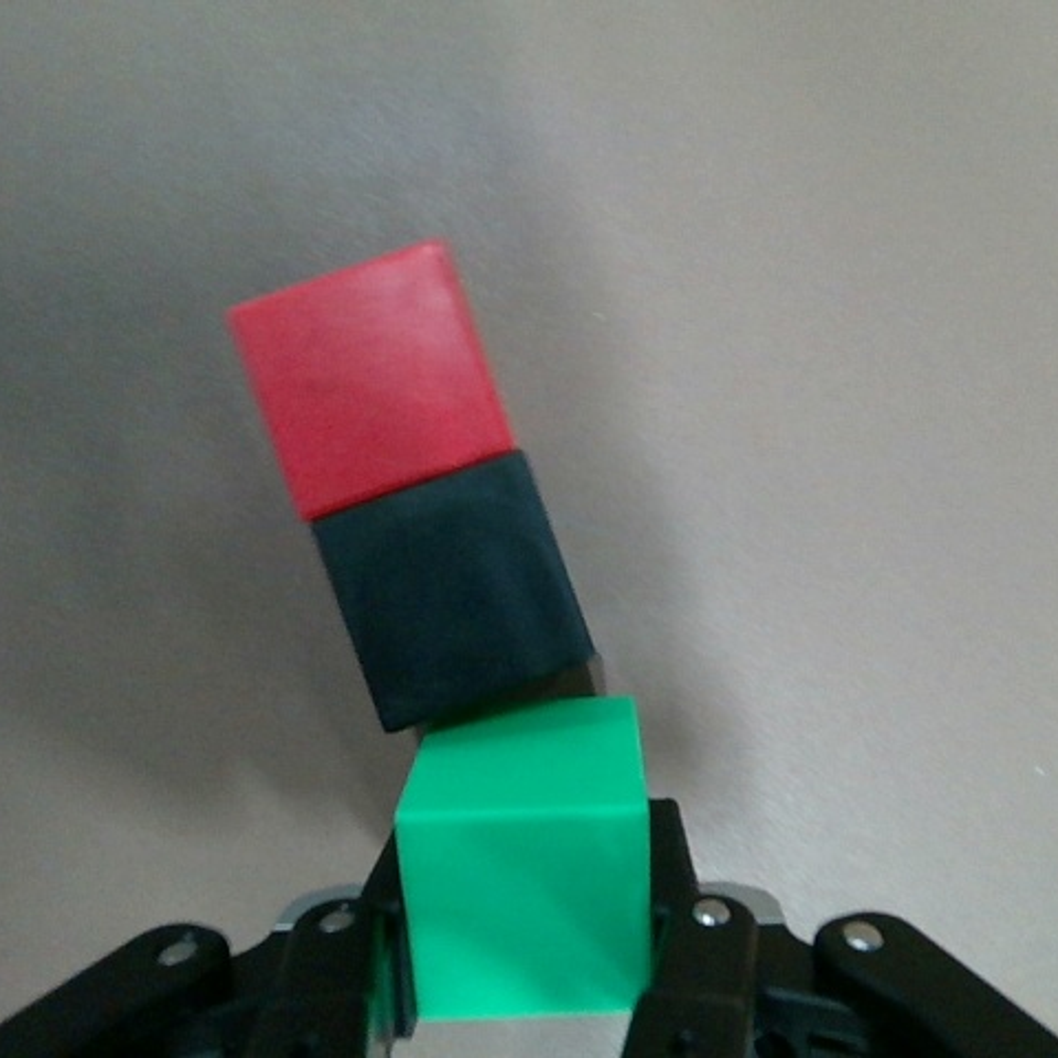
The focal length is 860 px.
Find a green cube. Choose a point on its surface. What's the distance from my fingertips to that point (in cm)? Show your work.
Where the fingertips would meet: pixel (541, 843), depth ≈ 16.4 cm
Green cube: pixel (521, 814), depth ≈ 12.0 cm
Forward = object depth - fingertip depth = 12.0 - 16.4 = -4.4 cm
Right of the fingertips ≈ 0.0 cm
Down from the fingertips ≈ -2.0 cm
Total distance = √(forward² + right² + down²) = √((-4.4)² + 0.0² + (-2.0)²) = 4.8 cm
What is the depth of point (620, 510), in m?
0.17
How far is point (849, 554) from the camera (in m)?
0.17
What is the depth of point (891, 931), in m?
0.11
